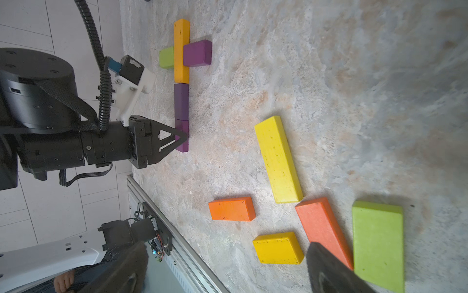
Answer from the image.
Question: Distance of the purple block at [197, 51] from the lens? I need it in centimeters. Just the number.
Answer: 25.8

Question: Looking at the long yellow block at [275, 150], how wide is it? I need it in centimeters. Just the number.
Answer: 3.1

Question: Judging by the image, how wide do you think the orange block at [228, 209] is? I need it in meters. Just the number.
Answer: 0.033

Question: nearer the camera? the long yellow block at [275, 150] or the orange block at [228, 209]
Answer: long yellow block

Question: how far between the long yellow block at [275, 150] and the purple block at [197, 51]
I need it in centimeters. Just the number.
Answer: 19.3

